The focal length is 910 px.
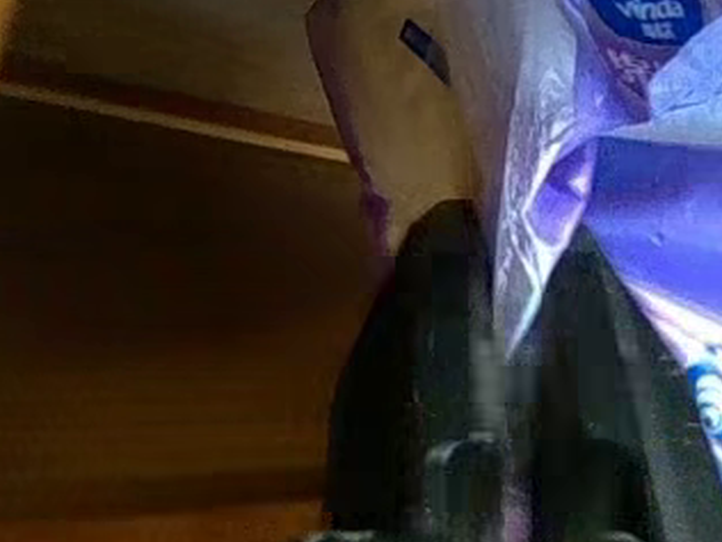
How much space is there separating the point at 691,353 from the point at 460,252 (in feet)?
0.131

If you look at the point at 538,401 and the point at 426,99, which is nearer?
the point at 538,401

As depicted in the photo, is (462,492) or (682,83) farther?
(682,83)

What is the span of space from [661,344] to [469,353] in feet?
0.060

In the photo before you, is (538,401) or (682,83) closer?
(538,401)

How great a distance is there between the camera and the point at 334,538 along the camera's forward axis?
65mm

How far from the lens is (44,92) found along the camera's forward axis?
0.249 metres

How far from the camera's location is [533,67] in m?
0.092

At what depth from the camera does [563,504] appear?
75mm

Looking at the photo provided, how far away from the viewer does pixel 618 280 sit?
0.282ft

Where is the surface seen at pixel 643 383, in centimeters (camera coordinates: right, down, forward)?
(2.4, 1.0, 7.6)

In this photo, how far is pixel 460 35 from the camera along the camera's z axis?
0.106 m

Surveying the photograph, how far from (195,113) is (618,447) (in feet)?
0.733

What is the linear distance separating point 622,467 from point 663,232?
0.145 feet

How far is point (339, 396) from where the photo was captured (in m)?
0.084

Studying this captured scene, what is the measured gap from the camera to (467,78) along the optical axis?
3.99 inches

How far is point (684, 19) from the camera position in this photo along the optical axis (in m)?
0.115

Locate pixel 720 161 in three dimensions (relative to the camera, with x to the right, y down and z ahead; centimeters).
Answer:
(4.7, -1.4, 11.4)

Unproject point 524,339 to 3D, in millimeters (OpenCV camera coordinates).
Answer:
(15, 6, 83)
